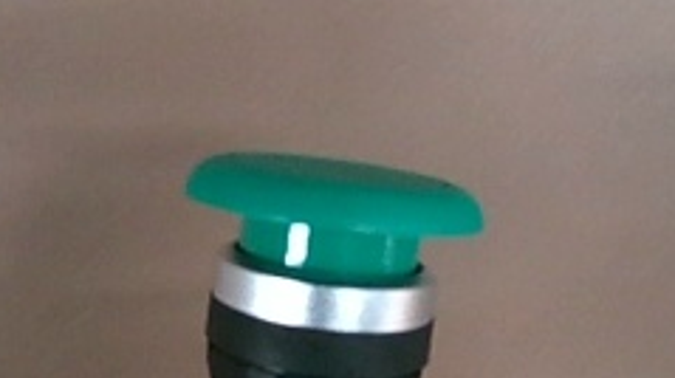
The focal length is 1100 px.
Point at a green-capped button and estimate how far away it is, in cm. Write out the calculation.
Position in the image: (326, 218)
Endpoints: (207, 204), (448, 236)
Size in pixels = sqrt((448 - 207)**2 + (236 - 204)**2) = 243 px
True size ~ 3.0 cm
Depth = focal length * true size / size in pixels = 1100 * 3.0 / 243 = 13.6 cm
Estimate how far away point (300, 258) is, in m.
0.133
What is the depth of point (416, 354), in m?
0.138
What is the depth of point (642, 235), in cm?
27.4
